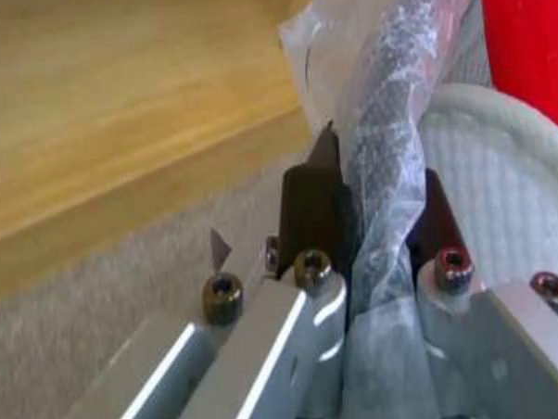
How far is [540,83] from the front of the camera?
17.3 centimetres

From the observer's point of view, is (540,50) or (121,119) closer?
(540,50)

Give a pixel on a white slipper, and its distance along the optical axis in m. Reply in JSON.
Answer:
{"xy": [535, 216], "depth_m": 0.155}

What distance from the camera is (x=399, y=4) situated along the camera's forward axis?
0.132 metres

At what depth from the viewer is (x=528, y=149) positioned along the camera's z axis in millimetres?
159

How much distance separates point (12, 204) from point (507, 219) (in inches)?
13.66

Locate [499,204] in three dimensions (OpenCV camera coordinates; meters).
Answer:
(0.081, -0.001, 0.161)

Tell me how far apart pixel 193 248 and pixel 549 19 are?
400mm

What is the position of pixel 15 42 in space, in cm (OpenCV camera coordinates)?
(-23.3, -11.2, 40.8)

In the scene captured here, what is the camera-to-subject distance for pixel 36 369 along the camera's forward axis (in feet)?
1.359

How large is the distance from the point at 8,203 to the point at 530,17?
0.361 m

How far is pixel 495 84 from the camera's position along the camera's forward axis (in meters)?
0.189

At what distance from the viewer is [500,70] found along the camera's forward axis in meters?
0.186

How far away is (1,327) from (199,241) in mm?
186

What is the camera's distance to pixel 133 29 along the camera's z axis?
457 mm

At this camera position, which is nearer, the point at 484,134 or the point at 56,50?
the point at 484,134

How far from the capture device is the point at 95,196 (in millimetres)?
385
